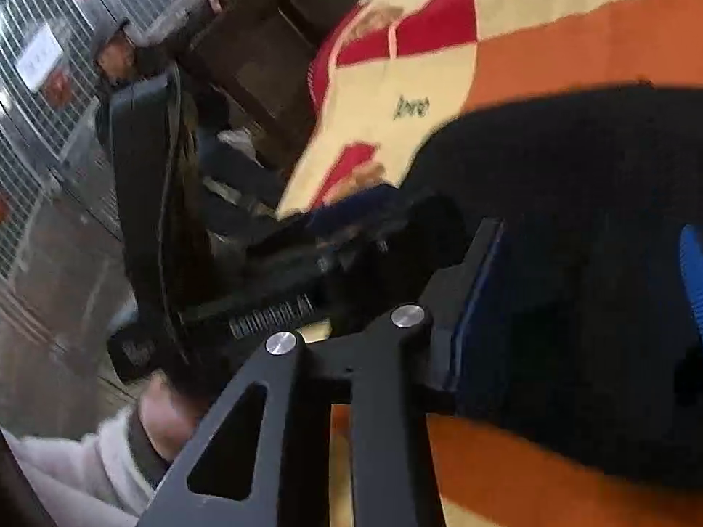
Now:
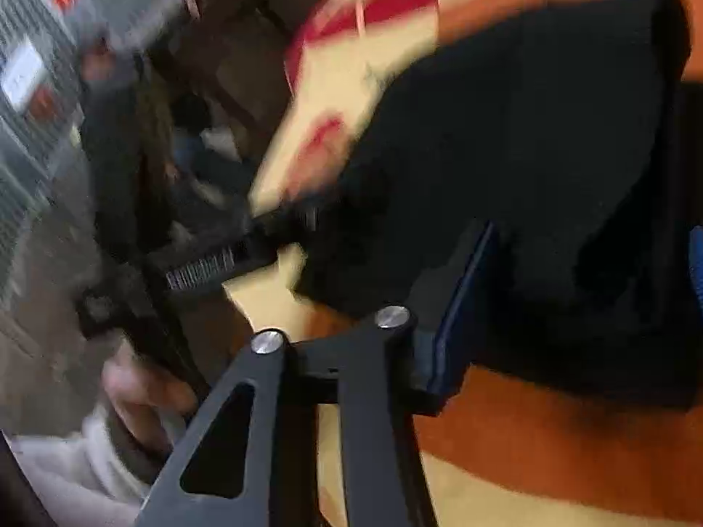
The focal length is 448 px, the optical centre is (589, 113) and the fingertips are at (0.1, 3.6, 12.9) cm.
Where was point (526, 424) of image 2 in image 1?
[557, 488]
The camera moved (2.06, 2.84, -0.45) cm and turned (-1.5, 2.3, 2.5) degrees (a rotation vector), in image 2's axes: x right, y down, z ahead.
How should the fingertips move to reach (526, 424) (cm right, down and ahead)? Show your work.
Same point in image 1: (557, 488)
Lens distortion: too large to triangulate
Estimated depth: about 13.3 cm
Right of the camera: about -2.3 cm
Down from the camera: about 11.3 cm
Offset = (right, down, depth) - fingertips = (-2.3, 11.3, 13.3) - (0.1, 3.6, 12.9) = (-2.4, 7.7, 0.4) cm
Is that point where the fingertips would close? no
